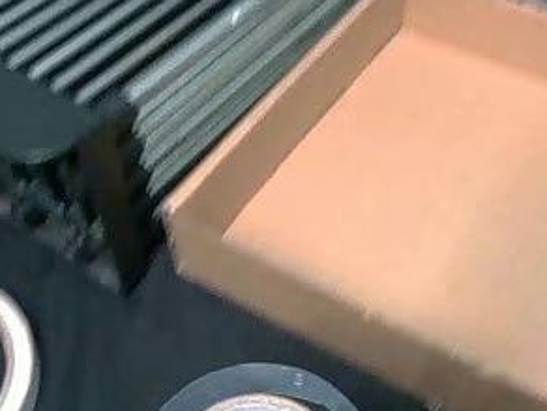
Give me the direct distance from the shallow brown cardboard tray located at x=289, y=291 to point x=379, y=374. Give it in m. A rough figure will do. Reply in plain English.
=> Best guess: 0.04 m.
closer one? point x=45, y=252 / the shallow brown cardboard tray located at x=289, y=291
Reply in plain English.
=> the shallow brown cardboard tray located at x=289, y=291
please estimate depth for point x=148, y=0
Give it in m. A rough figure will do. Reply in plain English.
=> 0.42 m.
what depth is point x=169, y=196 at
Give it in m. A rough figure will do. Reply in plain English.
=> Point x=169, y=196 sits about 0.30 m away.
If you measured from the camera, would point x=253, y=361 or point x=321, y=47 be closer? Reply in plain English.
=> Pretty sure it's point x=253, y=361.
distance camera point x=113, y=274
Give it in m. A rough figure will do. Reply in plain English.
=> Point x=113, y=274 sits about 0.29 m away.
